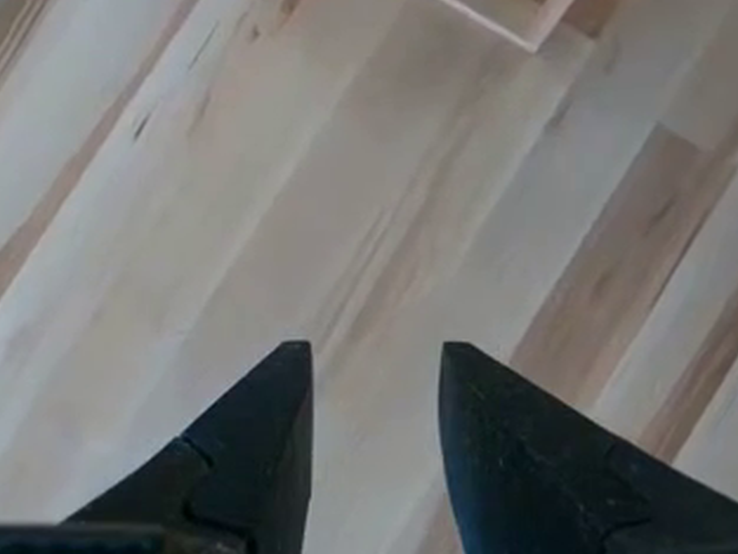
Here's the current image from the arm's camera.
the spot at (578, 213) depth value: 0.37 m
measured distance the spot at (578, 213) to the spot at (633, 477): 0.31 m
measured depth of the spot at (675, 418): 0.37 m
